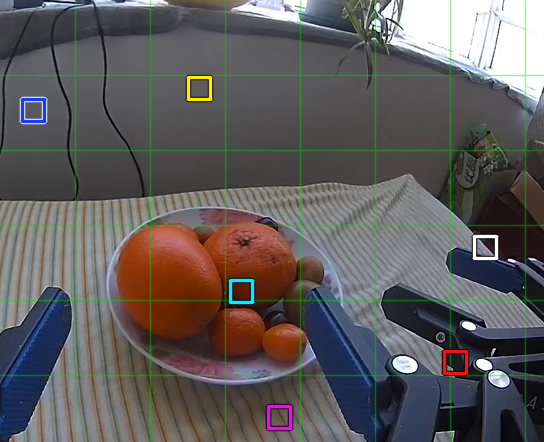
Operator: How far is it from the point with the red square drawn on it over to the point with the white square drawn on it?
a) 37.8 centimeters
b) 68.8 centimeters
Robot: a)
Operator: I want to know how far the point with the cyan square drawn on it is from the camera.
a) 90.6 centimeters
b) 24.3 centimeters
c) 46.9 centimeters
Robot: b)
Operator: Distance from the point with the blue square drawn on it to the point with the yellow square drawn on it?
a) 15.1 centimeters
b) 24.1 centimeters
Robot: b)
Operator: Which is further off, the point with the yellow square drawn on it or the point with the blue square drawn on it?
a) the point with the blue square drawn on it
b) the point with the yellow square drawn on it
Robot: b)
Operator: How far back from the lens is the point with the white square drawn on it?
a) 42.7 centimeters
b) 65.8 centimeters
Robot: a)
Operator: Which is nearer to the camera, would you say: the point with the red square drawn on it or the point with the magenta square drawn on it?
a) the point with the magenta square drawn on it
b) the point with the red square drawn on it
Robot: b)
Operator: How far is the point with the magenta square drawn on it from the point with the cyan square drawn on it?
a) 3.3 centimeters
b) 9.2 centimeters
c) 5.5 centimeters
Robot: b)
